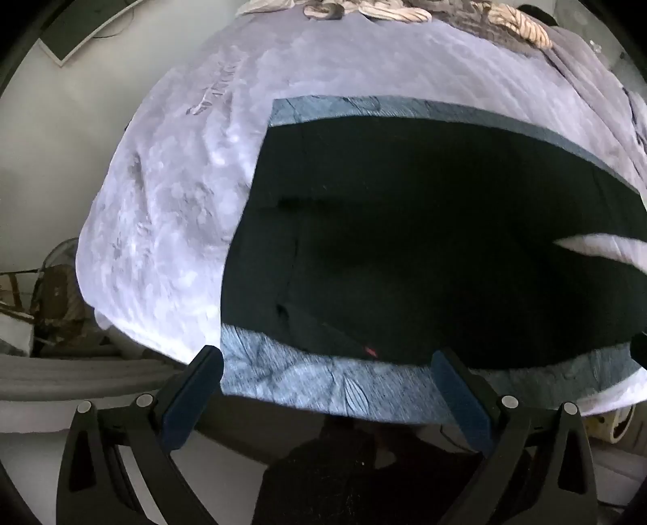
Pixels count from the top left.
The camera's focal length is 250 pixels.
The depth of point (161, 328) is 264 mm.
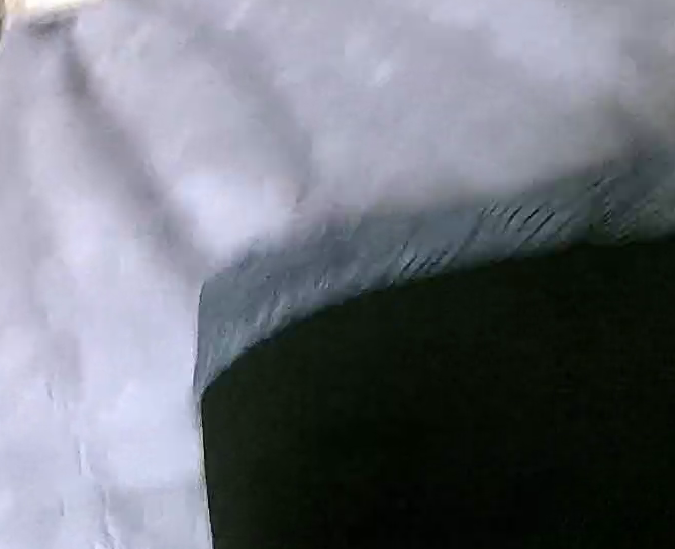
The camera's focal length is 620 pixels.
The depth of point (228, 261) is 252 mm.
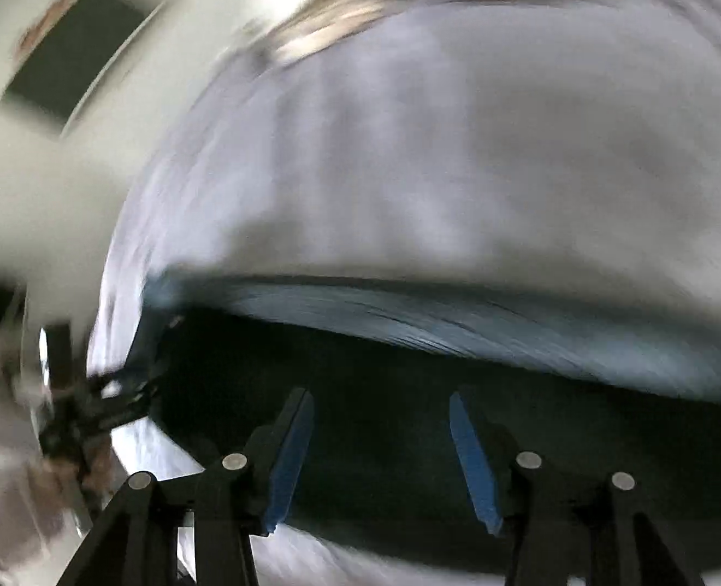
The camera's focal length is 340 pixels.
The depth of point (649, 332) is 134 mm.
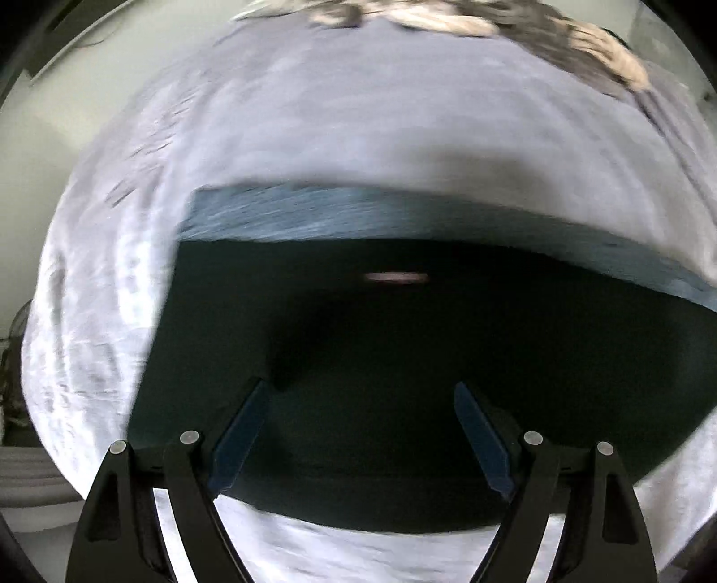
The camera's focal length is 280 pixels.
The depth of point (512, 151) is 177 mm.
